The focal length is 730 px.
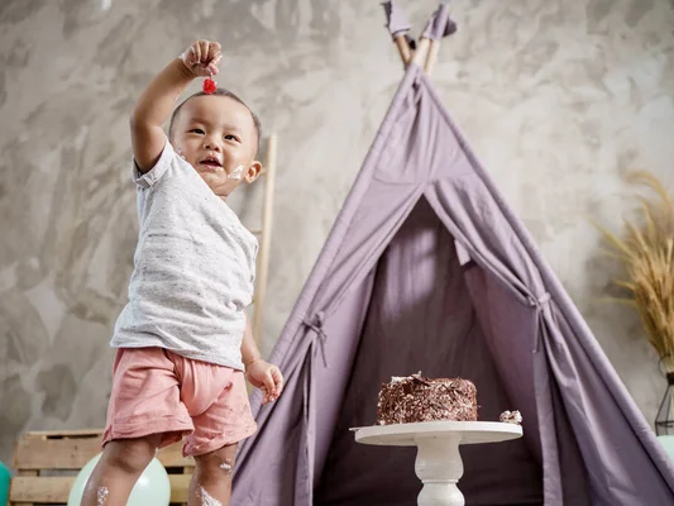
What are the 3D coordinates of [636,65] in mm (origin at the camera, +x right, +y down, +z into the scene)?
(1238, -775, 2999)

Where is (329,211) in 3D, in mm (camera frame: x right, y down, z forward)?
(-33, -177, 3129)

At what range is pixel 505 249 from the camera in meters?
2.03

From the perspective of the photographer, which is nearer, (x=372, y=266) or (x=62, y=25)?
(x=372, y=266)

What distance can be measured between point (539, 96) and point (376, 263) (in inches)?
46.2

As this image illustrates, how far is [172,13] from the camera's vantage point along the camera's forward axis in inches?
141

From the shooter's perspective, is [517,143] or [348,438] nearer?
[348,438]

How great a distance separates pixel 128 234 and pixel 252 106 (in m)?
0.81

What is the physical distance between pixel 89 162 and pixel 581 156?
2238mm

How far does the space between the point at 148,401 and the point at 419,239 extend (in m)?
1.43

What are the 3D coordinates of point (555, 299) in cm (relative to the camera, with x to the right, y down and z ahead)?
(59, 12, 196)

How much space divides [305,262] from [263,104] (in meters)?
0.78

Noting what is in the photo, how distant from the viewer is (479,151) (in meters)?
3.05

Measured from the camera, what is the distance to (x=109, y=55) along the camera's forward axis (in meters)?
3.61

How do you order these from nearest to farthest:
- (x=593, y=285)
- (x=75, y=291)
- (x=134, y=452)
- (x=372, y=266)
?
(x=134, y=452)
(x=372, y=266)
(x=593, y=285)
(x=75, y=291)

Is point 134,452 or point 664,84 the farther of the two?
point 664,84

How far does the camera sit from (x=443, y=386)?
177 centimetres

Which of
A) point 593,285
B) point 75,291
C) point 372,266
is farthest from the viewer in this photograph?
point 75,291

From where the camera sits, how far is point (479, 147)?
305cm

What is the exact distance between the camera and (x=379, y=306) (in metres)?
2.44

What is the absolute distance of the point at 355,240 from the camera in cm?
213

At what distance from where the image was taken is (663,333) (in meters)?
2.52

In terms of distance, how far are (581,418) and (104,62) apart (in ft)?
9.37
